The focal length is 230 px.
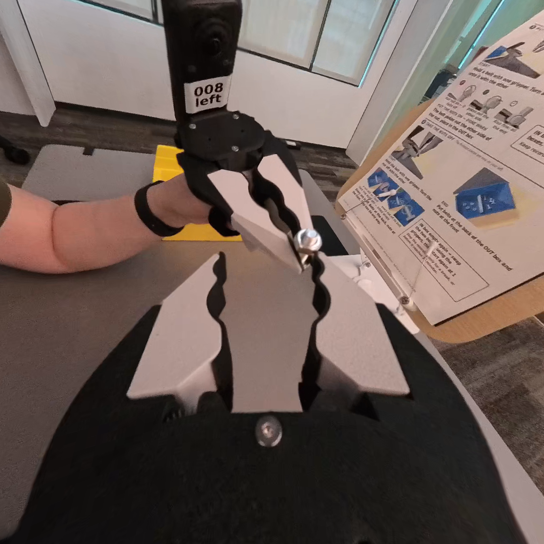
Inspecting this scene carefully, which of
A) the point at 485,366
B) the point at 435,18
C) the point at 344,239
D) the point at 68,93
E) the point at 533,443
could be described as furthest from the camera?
the point at 435,18

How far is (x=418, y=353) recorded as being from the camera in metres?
0.072

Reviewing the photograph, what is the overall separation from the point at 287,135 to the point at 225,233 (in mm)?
3257

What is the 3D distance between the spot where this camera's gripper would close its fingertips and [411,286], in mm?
277

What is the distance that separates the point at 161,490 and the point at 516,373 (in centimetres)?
220.2

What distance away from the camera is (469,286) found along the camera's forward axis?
292 mm

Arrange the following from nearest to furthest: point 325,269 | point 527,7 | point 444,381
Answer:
1. point 444,381
2. point 325,269
3. point 527,7

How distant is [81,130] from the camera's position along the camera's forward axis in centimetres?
196.3

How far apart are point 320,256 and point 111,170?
658 mm

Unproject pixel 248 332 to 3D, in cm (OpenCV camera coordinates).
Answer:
(-4.0, 10.3, 38.8)

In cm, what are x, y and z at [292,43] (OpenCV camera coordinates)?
(20.7, -233.2, 232.7)

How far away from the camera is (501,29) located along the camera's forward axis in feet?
9.421

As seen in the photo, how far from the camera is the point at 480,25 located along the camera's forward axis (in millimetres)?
2753

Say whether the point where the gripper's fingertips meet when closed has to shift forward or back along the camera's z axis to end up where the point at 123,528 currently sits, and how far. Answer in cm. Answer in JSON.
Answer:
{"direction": "back", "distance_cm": 11.5}

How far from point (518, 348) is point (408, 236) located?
6.777 feet

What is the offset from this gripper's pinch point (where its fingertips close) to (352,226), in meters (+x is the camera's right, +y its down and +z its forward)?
(0.150, -0.071, 0.264)

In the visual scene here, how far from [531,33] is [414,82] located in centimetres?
331.0

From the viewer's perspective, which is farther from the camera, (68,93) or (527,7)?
(527,7)

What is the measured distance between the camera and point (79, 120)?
204.7 cm

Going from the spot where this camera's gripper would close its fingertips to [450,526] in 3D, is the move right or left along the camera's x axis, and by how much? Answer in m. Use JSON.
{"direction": "right", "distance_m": 0.032}

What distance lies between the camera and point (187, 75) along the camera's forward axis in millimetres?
157

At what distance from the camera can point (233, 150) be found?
18.5 centimetres

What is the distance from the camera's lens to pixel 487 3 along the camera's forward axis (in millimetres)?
2585

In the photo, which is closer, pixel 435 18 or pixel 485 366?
pixel 485 366

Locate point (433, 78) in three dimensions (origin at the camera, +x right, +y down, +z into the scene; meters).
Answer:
(1.829, -2.189, 2.583)

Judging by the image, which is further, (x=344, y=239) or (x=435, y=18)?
(x=435, y=18)
